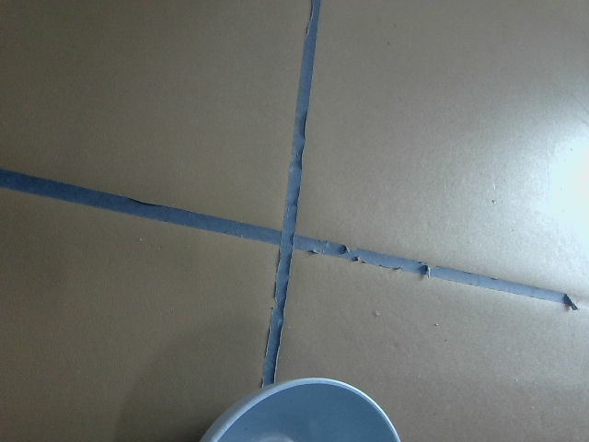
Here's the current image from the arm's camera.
* **depth reading for the spot at pixel <93, 391>:** 0.234 m
* **the spot at pixel <8, 275> distance to camera:** 0.225 m
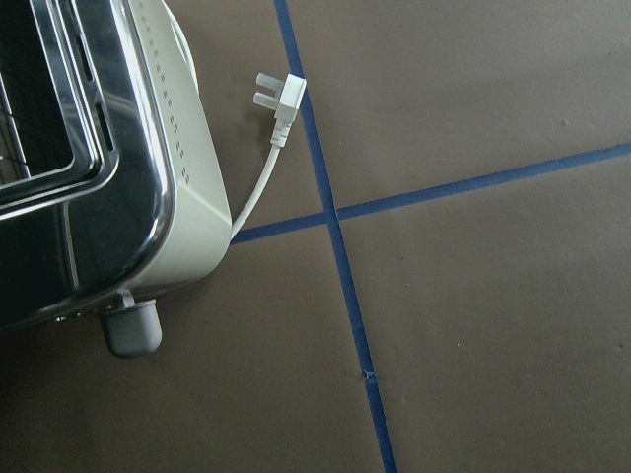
* **depth reading for the spot at pixel <473, 245>:** 0.371 m
* **the spot at pixel <489, 256> distance to camera:** 0.371 m
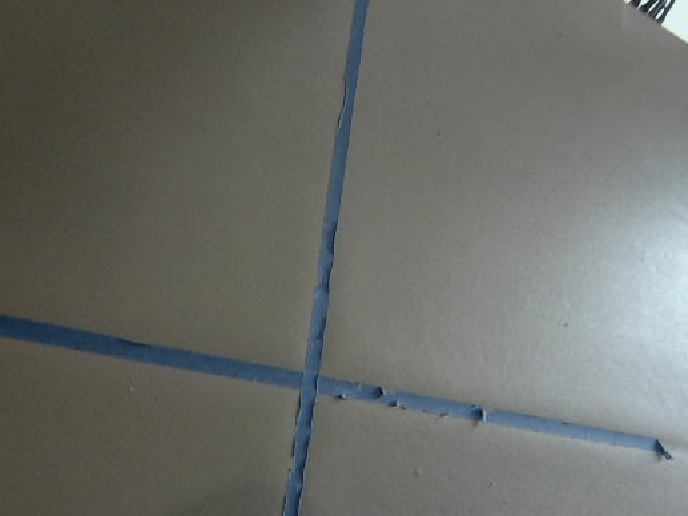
* **depth reading for the spot at pixel <363, 375>:** 0.371 m
* **the spot at pixel <611, 310> distance to camera:** 0.486 m
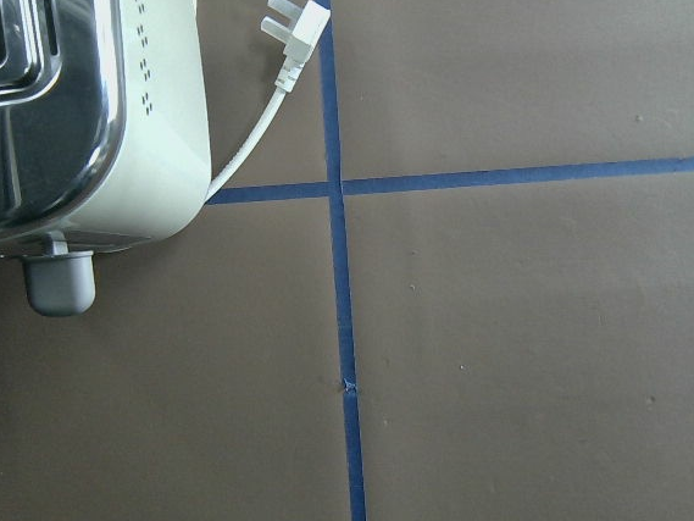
* **depth reading for the spot at pixel <461, 470>:** 0.384 m
* **the spot at pixel <658, 288> distance to camera:** 0.383 m
